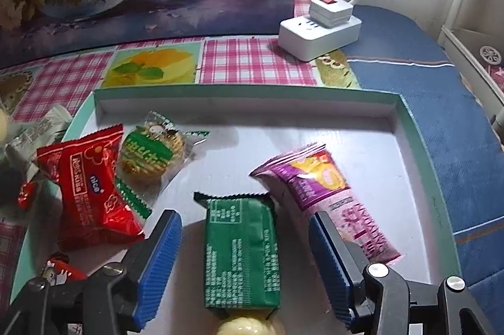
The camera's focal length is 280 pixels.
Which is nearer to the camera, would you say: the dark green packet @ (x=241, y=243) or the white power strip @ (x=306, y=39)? the dark green packet
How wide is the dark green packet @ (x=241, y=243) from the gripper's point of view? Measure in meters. 0.041 meters
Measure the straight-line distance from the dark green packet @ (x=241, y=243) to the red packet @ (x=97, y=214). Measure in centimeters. 9.0 centimeters
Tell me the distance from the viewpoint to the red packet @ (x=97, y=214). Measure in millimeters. 153 millimeters
